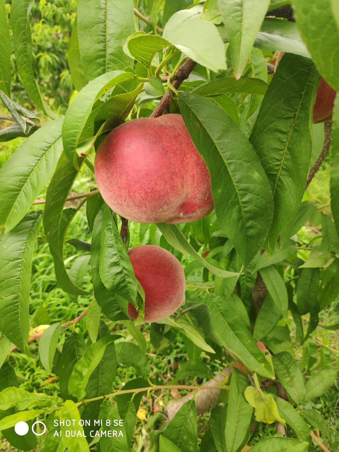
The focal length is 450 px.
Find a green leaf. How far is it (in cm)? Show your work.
Position in the image: (290, 140)
Edges: (271, 254), (293, 55)
Size in the image = sqrt((293 - 271)**2 + (254 - 55)**2) = 200 px
True size ~ 11.3 cm
Distance = focal length * true size / size in the image = 450 * 11.3 / 200 = 25.4 cm
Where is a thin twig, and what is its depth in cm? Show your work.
Position in the image: (63, 324)
Edges: (9, 351), (86, 312)
Size in the image = sqrt((86 - 9)**2 + (351 - 312)**2) = 86 px
True size ~ 8.6 cm
Distance = focal length * true size / size in the image = 450 * 8.6 / 86 = 45.0 cm
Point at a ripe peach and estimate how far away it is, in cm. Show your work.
Position in the image: (153, 172)
Edges: (105, 139), (211, 211)
Size in the image = sqrt((211 - 105)**2 + (211 - 139)**2) = 128 px
True size ~ 7.5 cm
Distance = focal length * true size / size in the image = 450 * 7.5 / 128 = 26.4 cm
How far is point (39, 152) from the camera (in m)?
0.287
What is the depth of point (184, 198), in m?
0.269
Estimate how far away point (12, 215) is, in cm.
28.9
